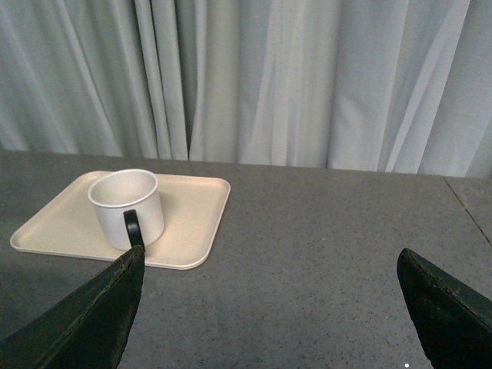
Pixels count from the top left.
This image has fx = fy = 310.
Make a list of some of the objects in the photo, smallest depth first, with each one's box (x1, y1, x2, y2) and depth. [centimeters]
white mug: [88, 169, 165, 251], 46.5 cm
beige tray: [11, 171, 231, 270], 49.8 cm
white curtain: [0, 0, 492, 177], 50.2 cm

